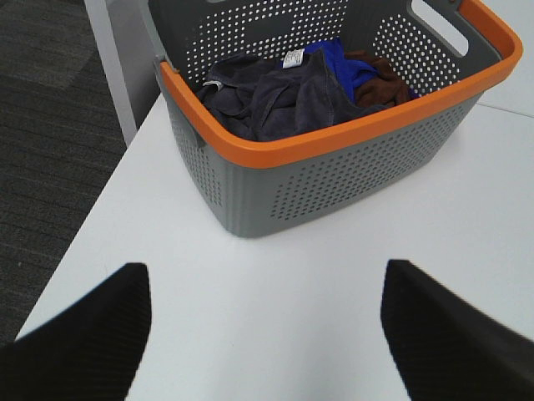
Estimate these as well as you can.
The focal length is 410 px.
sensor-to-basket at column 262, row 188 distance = 39 cm
